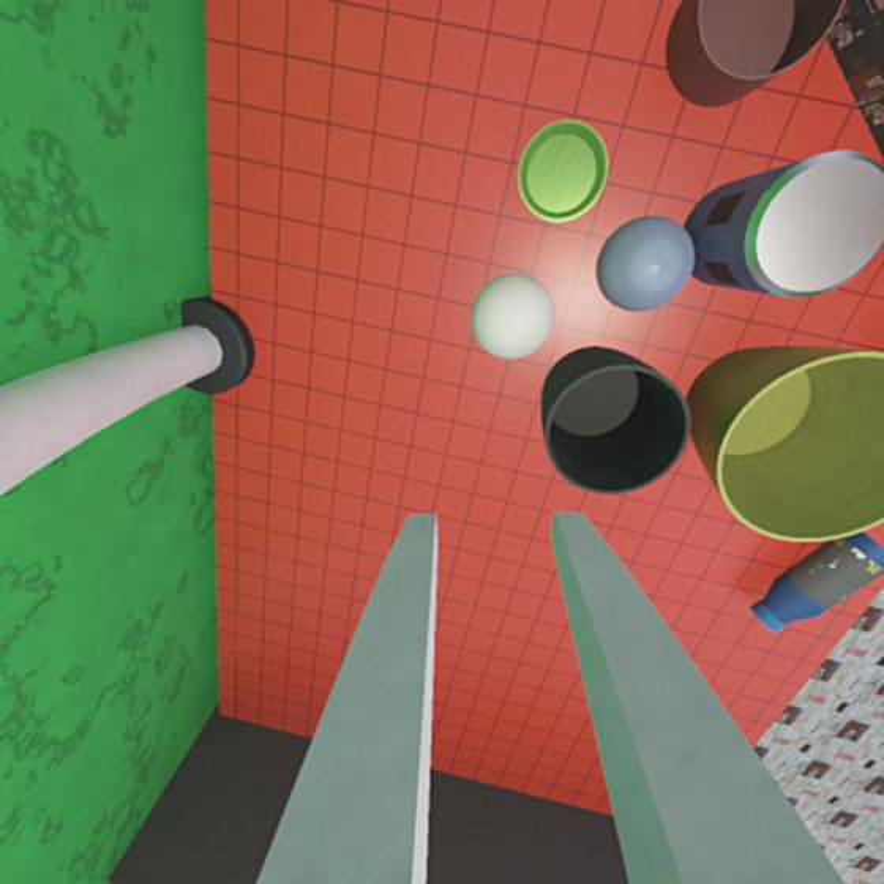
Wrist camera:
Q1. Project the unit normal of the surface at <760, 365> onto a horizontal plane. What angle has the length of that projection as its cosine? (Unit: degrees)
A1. 8

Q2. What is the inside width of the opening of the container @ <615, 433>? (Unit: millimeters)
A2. 93

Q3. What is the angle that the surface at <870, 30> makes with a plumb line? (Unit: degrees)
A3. 0

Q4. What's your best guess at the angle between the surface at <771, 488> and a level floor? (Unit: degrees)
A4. 80

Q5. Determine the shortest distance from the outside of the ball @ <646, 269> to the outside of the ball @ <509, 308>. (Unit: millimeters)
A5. 35

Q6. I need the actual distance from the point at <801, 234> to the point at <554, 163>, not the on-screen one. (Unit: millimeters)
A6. 175

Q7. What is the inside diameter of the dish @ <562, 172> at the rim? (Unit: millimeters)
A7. 62

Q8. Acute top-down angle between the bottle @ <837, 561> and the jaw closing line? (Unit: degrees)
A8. 54

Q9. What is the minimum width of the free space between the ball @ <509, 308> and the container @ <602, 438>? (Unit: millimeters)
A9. 23

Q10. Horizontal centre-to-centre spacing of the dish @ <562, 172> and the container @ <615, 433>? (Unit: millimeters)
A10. 179

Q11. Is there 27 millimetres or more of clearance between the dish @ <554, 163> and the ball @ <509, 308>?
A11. yep

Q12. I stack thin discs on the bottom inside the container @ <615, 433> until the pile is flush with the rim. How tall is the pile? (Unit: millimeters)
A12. 94

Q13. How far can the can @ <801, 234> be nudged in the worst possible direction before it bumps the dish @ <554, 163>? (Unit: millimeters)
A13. 69

